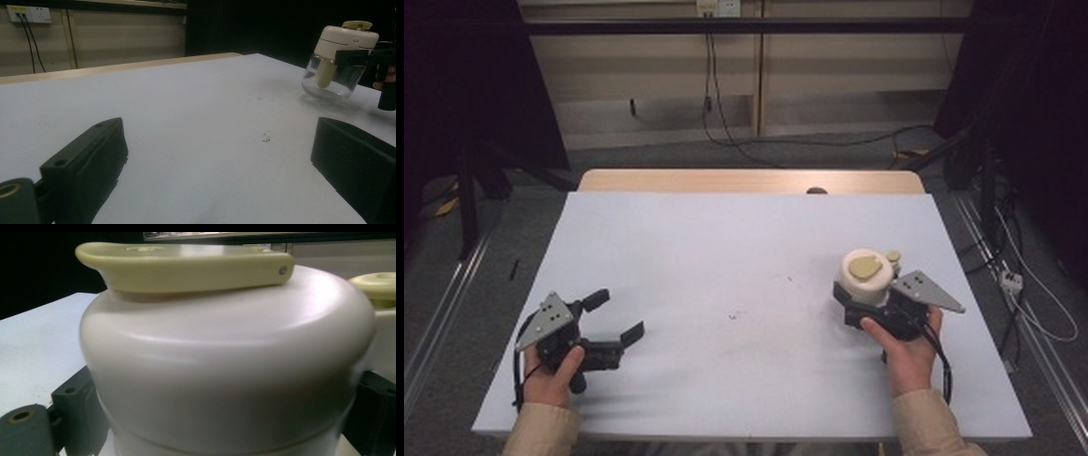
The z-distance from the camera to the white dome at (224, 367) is 4.5 cm.
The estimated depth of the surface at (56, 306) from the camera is 51.3 cm.
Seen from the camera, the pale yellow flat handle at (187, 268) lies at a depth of 5.6 cm.
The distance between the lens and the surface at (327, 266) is 120.4 cm.
